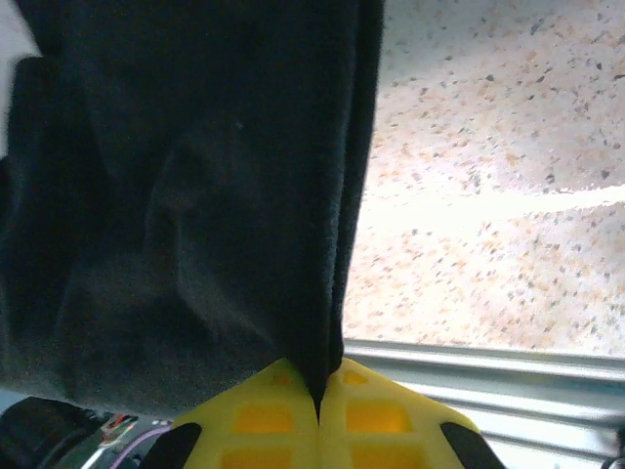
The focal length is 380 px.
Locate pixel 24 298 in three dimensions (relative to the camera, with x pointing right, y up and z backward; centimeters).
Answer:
(-17.4, -3.6, -22.7)

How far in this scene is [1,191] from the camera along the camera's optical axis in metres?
0.247

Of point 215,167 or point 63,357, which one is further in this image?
point 63,357

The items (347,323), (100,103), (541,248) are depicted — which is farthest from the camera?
(347,323)

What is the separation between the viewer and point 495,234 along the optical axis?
0.180m

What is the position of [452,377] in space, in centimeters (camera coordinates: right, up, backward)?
(8.9, -8.9, -24.4)

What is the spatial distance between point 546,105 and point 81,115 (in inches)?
9.39

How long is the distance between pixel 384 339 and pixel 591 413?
0.120m

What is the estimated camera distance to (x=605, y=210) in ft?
0.505

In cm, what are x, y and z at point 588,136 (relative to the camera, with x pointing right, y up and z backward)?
(10.4, 3.9, -14.3)

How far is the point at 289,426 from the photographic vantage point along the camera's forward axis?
0.208 feet

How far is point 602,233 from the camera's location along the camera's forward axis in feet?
0.521

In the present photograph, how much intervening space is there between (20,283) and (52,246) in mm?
29

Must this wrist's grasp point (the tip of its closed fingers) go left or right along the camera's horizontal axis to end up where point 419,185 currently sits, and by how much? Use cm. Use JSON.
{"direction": "right", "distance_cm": 4.9}

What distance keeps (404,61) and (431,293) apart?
0.123 meters

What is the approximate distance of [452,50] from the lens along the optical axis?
0.486ft

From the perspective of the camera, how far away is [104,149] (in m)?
0.214

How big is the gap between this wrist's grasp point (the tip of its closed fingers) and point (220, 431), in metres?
0.036

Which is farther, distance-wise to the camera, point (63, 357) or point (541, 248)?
point (63, 357)

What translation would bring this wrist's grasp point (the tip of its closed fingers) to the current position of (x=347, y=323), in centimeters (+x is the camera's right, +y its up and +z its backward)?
(2.1, -2.4, -16.8)

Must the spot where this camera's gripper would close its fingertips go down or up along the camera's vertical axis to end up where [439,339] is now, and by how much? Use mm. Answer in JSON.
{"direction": "down", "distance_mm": 27}

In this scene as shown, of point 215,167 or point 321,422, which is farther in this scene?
point 215,167

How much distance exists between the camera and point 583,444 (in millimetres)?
225

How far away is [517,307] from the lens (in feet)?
0.643

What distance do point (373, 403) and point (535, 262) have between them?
14.4 centimetres

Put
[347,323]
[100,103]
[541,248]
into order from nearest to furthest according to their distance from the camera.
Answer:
[541,248]
[100,103]
[347,323]
